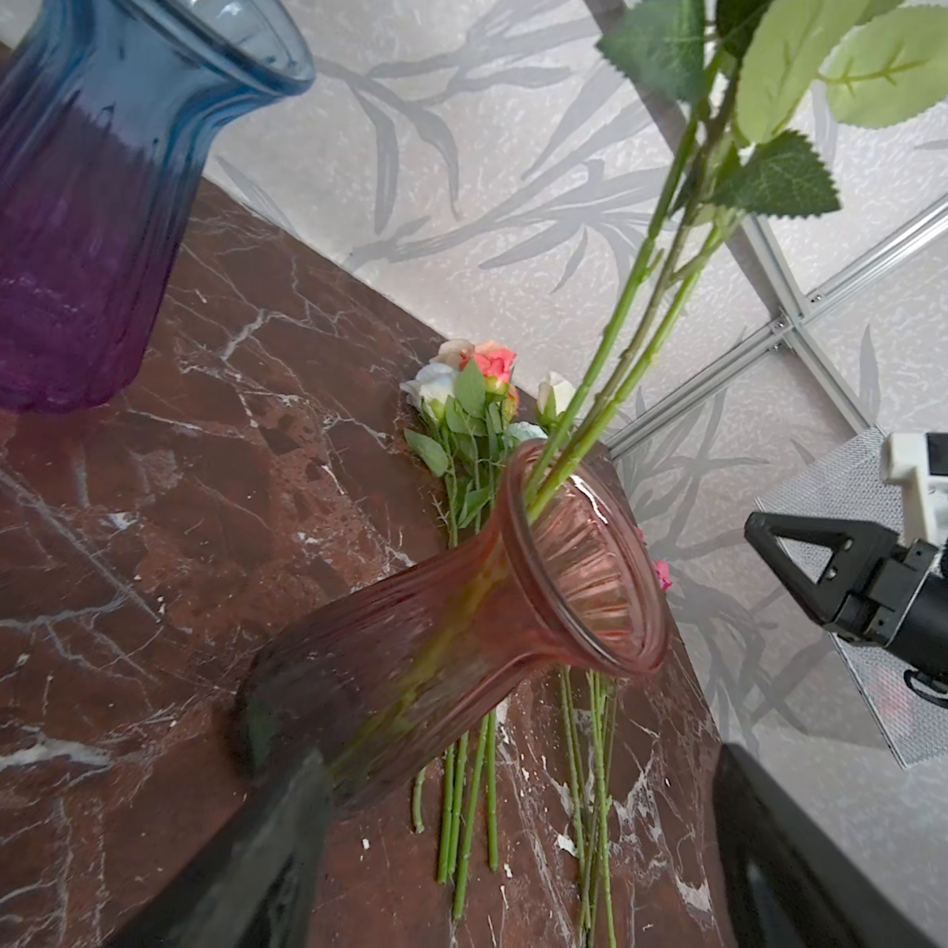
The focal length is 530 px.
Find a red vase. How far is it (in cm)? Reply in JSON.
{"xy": [387, 673], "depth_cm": 23.7}
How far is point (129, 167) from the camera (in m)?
0.221
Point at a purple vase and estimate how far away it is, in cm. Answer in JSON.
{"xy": [34, 242], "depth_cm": 22.7}
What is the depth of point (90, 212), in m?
0.227
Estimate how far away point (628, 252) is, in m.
0.747
